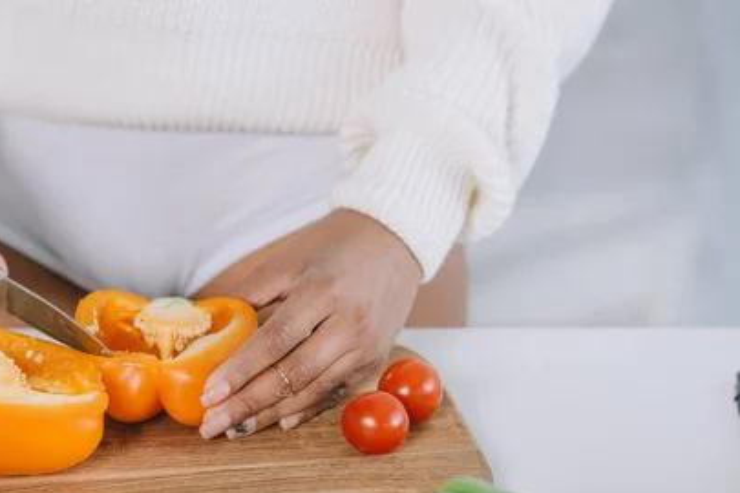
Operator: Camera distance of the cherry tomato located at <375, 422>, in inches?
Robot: Looks like 38.4 inches.
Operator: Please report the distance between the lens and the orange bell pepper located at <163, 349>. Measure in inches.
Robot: Approximately 41.1 inches.
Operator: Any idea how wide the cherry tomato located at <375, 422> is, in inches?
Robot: Roughly 1.2 inches.
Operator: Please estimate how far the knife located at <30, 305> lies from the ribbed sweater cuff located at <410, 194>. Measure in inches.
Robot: Straight line: 7.8 inches.
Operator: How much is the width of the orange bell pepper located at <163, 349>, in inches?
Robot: Around 3.1 inches, I'd say.
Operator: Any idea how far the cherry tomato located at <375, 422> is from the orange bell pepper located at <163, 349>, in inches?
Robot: approx 5.0 inches
